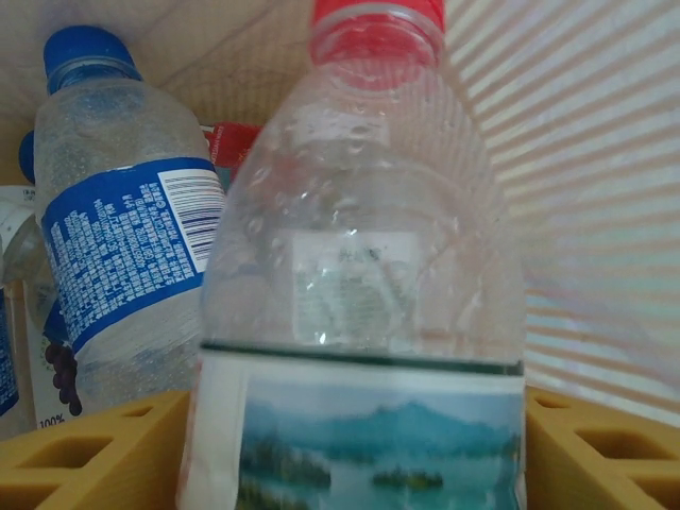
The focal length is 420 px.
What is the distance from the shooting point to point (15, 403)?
0.476ft

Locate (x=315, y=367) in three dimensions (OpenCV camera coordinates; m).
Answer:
(-0.003, 0.016, 0.056)

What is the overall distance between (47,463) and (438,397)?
0.065 meters

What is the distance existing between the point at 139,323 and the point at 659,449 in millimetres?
110

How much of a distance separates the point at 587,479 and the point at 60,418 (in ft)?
0.669

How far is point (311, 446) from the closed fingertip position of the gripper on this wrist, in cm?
4.0

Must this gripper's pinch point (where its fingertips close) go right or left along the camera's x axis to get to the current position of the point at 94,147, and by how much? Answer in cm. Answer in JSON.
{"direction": "left", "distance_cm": 7.3}

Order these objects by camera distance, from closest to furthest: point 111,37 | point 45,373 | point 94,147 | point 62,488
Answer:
point 62,488 < point 94,147 < point 111,37 < point 45,373

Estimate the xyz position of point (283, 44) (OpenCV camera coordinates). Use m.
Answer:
(-0.019, -0.074, 0.146)

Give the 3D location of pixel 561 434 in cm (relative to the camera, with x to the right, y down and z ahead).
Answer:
(3.7, 3.0, 6.8)

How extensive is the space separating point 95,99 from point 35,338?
0.321ft

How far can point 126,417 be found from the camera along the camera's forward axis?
77mm

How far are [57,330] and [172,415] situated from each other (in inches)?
4.42

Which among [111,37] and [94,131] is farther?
[111,37]

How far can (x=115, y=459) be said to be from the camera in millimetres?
63

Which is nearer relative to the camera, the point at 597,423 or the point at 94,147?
the point at 597,423

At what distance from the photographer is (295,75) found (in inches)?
6.46

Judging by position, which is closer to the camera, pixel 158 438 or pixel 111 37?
pixel 158 438

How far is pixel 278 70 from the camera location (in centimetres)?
16.2

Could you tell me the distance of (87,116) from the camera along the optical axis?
127mm

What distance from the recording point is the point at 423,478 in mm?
54

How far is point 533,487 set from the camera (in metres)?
0.074

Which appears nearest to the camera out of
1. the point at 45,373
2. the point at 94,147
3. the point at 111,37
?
the point at 94,147

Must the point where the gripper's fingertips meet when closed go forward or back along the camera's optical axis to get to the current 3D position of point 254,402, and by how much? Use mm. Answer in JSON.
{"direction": "back", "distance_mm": 35}

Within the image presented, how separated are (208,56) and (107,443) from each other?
0.449 feet

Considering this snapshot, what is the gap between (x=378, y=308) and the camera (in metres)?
0.062

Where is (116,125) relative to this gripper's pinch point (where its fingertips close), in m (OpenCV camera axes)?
(-0.068, -0.073, 0.032)
